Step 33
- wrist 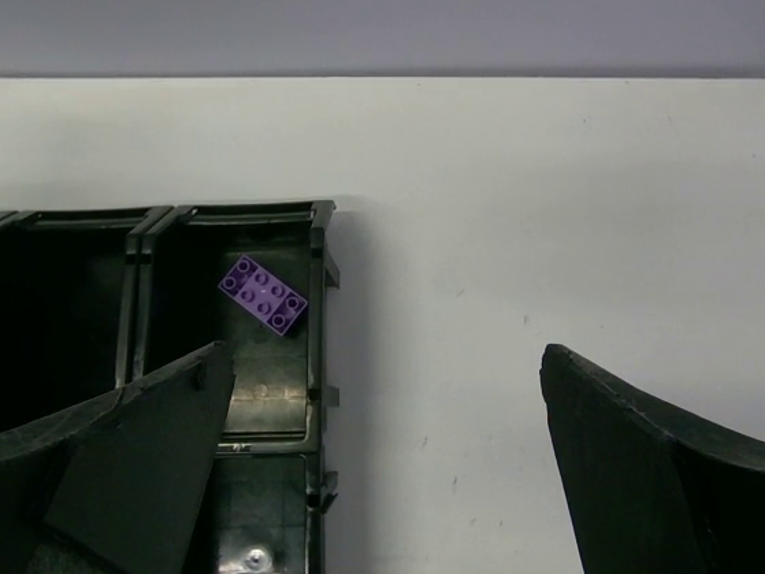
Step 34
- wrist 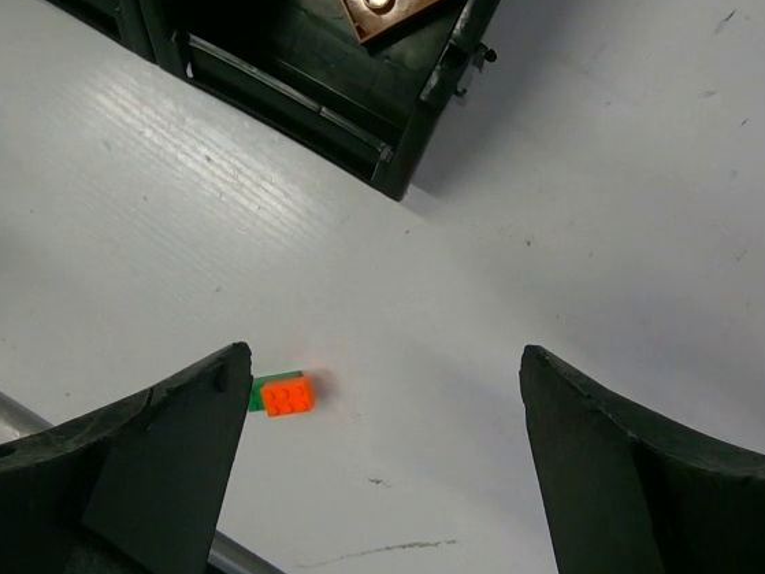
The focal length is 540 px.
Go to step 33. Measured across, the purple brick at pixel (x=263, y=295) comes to 3 cm.
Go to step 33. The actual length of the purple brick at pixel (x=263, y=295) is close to 6 cm.
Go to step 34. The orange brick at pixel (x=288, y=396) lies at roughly 28 cm from the camera.
